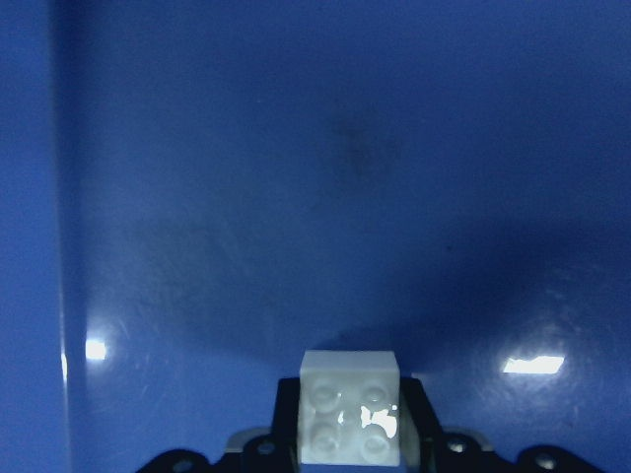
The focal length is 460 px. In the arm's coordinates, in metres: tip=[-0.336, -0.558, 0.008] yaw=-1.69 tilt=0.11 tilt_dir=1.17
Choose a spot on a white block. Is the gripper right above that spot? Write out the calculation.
White block: pixel (351, 404)
Spot straight below the gripper: (353, 402)
Error right in the image ≈ 0.000 m
Error up in the image ≈ 0.007 m
Image right, in the arm's axes = (cos(yaw), sin(yaw)) = (cos(-1.69), sin(-1.69)) = (-0.119, -0.993)
Image up, in the arm's axes = (-sin(yaw), cos(yaw)) = (0.993, -0.119)
Move = error right × image right + error up × image up = 0.000 × (-0.119, -0.993) + 0.007 × (0.993, -0.119) = (0.007, -0.001) m
Goal = tip + move = (-0.336, -0.558) + (0.007, -0.001) = (-0.329, -0.559) m
Length of the move = √(0.007² + (-0.001)²) = 0.007 m
Lined up (within 0.02 m)? 0.007 < 0.02, so yes
